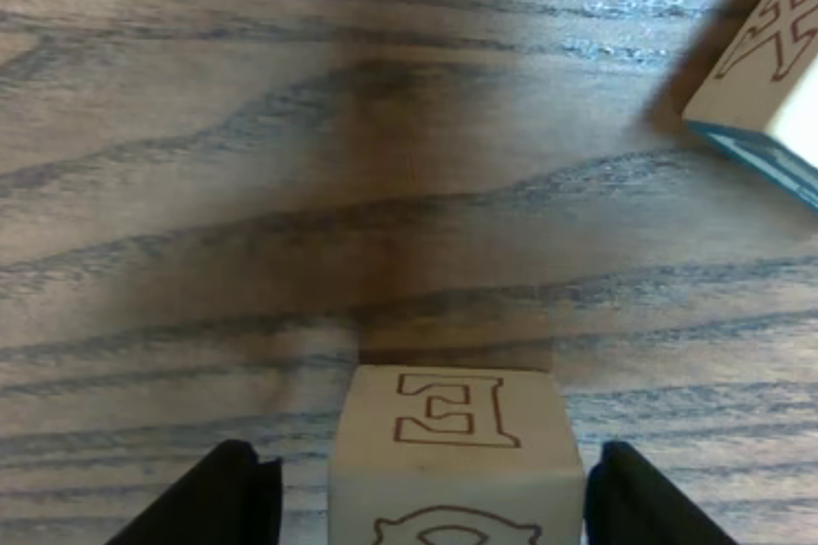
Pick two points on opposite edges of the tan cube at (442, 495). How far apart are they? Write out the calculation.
Real size: about 2.9 cm
Edge pixels: (330, 495), (583, 495)
Size in pixels = 583 - 330 = 253 px
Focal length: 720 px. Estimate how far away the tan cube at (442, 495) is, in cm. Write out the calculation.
Distance = focal length * real size / size in pixels = 720 * 2.9 / 253 = 8.3 cm
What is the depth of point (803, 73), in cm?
7.2
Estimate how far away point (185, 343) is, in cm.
11.4
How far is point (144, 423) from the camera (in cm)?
11.8
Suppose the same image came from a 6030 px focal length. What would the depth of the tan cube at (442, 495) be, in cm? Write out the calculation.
Distance = focal length * real size / size in pixels = 6030 * 2.9 / 253 = 69.1 cm
